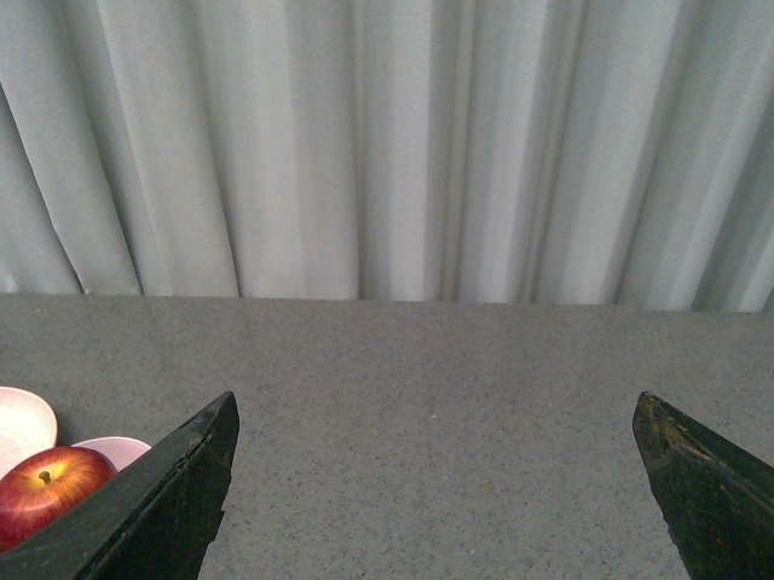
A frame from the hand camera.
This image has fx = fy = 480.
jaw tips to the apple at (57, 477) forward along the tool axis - 14.5 centimeters
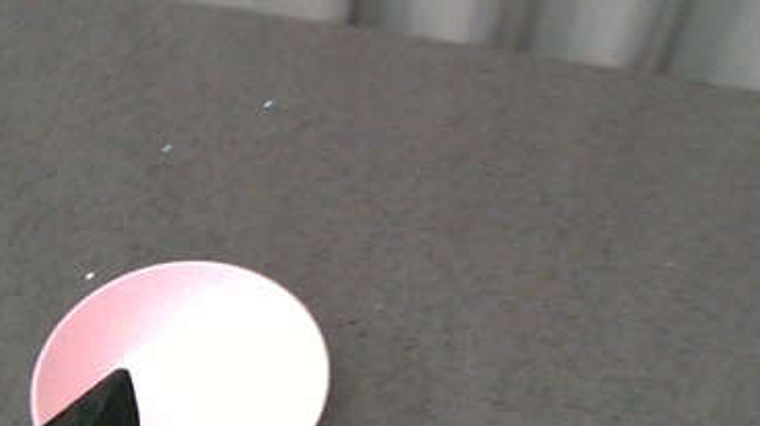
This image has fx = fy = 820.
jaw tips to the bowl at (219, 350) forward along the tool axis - 23.9 centimeters
